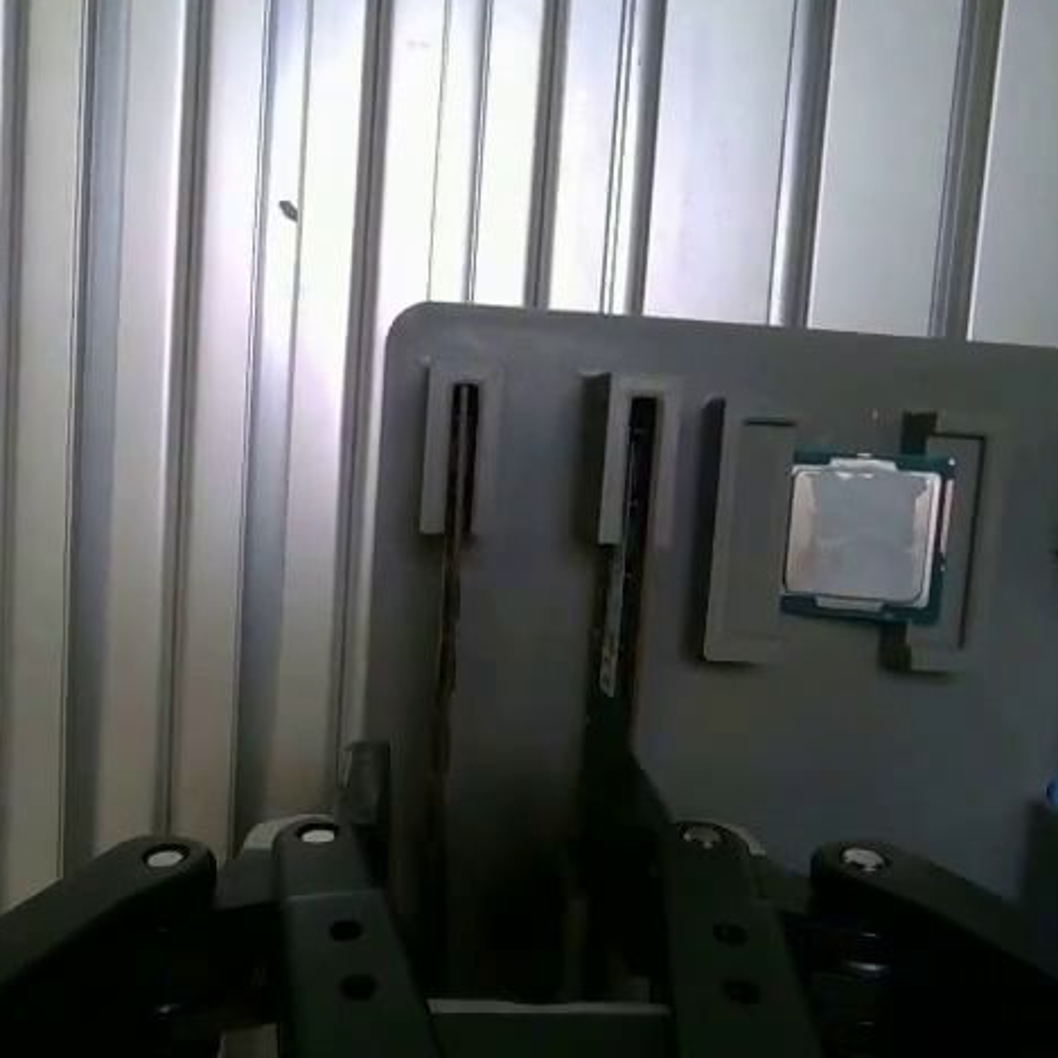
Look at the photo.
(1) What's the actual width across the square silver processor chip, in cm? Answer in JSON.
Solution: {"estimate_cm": 3.2}
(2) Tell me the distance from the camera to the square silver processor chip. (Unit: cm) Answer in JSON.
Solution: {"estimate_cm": 19.5}
